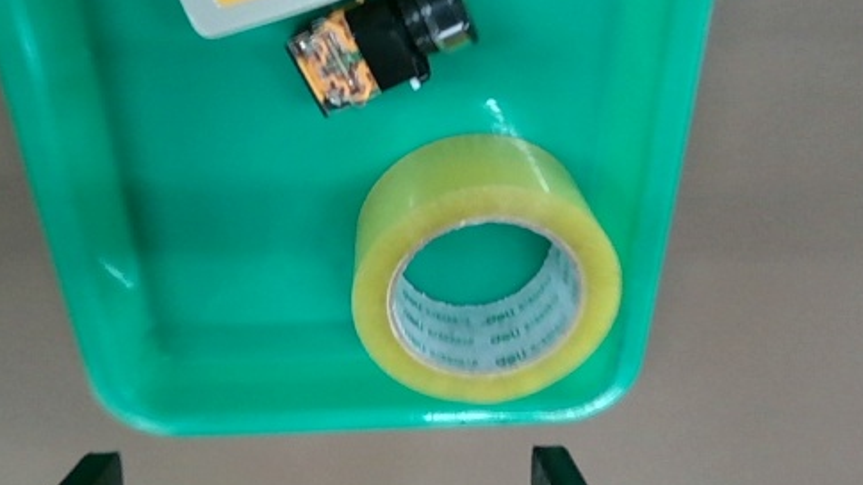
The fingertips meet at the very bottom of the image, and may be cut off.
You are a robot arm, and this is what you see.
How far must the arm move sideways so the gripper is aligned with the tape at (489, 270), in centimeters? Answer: About 6.6 cm right.
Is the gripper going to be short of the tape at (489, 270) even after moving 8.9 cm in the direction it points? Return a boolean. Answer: true
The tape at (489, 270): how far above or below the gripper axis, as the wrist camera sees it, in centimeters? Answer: Offset is 1.4 cm up.
